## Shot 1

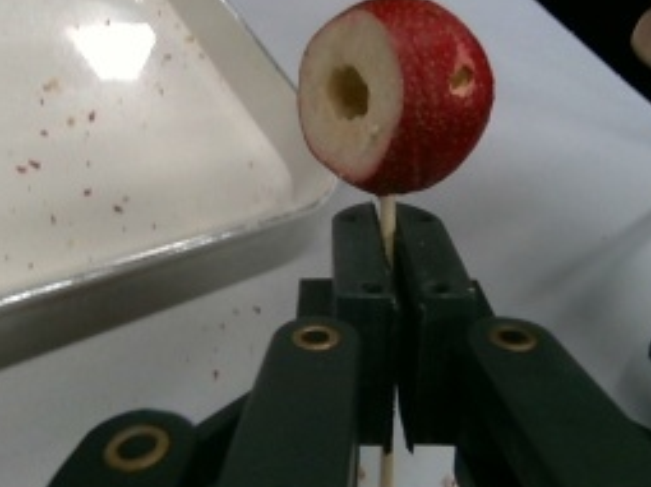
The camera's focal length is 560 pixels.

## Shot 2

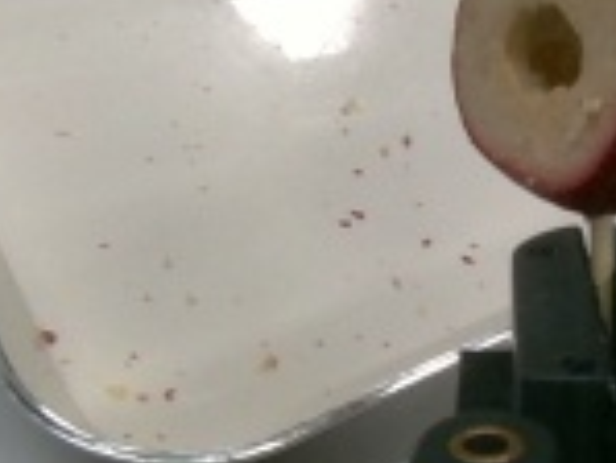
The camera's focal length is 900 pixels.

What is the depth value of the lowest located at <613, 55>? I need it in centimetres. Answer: roughly 7.4 centimetres
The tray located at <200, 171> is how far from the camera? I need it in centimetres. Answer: roughly 18.5 centimetres
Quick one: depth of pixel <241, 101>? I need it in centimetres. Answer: roughly 20.0 centimetres
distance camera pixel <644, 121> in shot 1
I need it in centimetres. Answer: roughly 37.2 centimetres
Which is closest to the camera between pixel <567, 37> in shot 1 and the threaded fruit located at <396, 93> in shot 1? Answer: the threaded fruit located at <396, 93> in shot 1
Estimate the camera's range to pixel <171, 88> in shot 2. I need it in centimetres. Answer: roughly 20.0 centimetres
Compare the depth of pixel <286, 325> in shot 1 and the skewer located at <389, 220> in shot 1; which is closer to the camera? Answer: pixel <286, 325> in shot 1
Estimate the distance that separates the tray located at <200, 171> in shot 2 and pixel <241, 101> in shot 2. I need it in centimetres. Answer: roughly 2.3 centimetres
